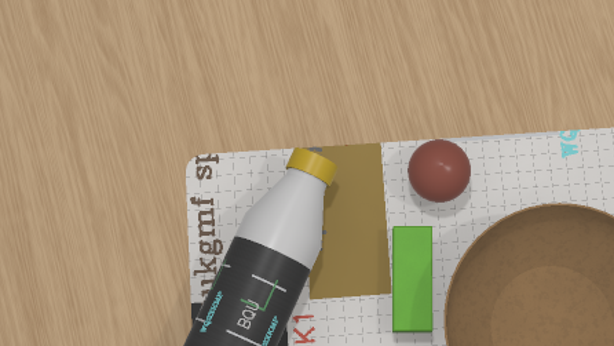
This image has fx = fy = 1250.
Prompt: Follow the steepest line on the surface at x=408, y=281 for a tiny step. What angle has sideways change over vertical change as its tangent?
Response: approx. 90°

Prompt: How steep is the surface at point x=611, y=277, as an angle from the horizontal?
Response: approx. 40°

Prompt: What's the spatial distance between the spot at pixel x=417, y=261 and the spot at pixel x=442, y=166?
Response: approx. 6.2 centimeters

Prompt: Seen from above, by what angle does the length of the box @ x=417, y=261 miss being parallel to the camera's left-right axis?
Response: approx. 89°

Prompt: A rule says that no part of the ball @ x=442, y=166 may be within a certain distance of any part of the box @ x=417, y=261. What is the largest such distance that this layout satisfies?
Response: approx. 1.5 centimeters

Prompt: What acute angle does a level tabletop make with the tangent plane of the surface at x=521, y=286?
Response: approx. 0°

